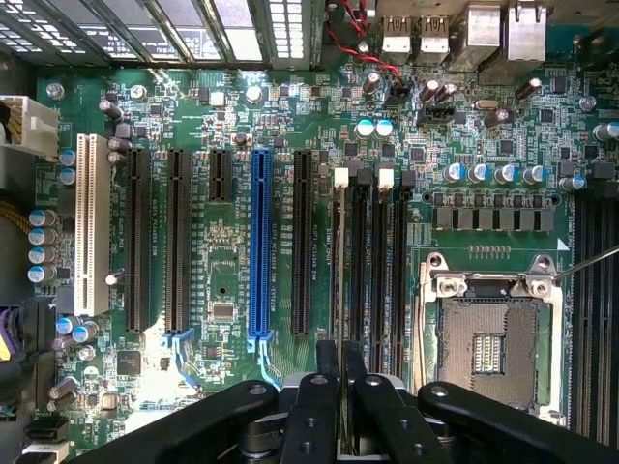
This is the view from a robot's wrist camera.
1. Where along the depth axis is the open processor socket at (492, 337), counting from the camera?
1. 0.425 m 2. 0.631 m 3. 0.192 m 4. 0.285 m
3.
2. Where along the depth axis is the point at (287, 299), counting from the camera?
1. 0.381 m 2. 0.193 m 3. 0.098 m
2.
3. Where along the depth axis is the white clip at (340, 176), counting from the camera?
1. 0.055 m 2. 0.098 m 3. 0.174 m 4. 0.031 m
3.
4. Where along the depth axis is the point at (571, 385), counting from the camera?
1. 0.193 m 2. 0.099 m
1.
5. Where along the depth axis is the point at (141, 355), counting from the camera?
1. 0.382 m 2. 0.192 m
2.
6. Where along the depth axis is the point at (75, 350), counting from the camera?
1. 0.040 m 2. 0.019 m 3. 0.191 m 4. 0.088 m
3.
